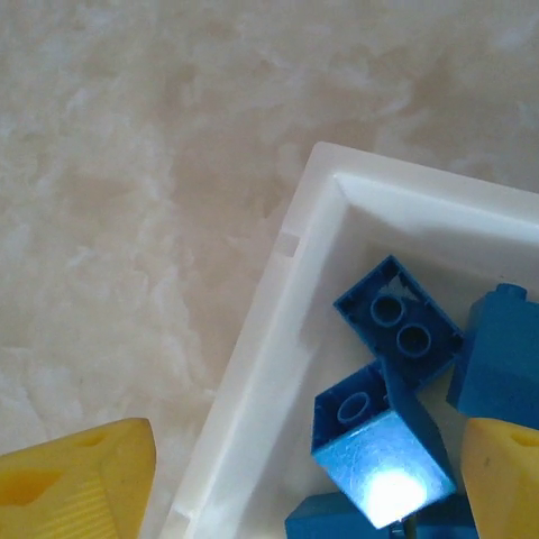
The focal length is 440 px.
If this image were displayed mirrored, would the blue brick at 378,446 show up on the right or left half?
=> left
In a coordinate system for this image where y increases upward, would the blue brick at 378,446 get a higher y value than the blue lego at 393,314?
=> no
